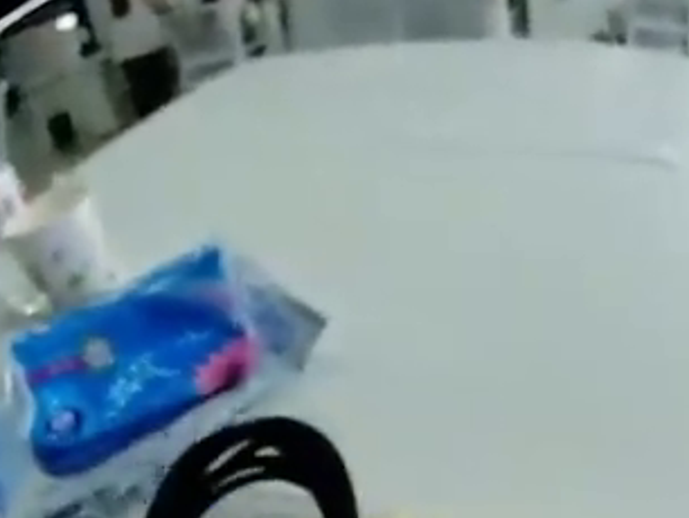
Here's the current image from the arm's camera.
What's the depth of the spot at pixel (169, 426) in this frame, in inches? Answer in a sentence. The camera is separated from the spot at pixel (169, 426) by 7.9 in.
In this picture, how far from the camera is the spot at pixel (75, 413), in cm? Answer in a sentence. The camera sees the spot at pixel (75, 413) at a depth of 19.9 cm.
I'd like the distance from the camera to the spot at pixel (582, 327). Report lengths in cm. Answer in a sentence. From where the picture was taken, the spot at pixel (582, 327) is about 22.0 cm away.
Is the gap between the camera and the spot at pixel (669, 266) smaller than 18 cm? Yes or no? no
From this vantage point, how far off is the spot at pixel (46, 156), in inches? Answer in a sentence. The z-distance from the camera to the spot at pixel (46, 156) is 146.2 in.
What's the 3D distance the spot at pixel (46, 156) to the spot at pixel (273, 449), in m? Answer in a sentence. Taking depth into account, the spot at pixel (46, 156) and the spot at pixel (273, 449) are 4.585 m apart.
